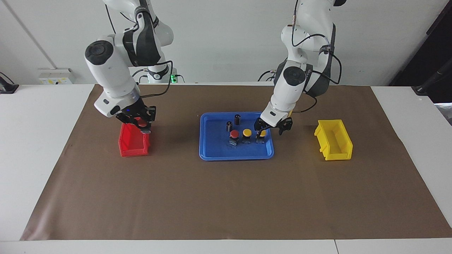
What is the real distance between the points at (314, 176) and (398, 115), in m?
0.630
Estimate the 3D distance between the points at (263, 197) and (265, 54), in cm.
133.2
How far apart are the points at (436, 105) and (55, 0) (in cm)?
240.5
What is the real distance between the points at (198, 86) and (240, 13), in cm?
71.0
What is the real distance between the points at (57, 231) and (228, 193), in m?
0.634
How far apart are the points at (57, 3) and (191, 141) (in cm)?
136.3
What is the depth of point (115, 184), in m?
0.893
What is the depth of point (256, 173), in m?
0.931
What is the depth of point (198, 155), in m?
0.974
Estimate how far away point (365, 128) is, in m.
1.084
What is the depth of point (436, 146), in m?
1.045
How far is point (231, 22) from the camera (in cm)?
159.5
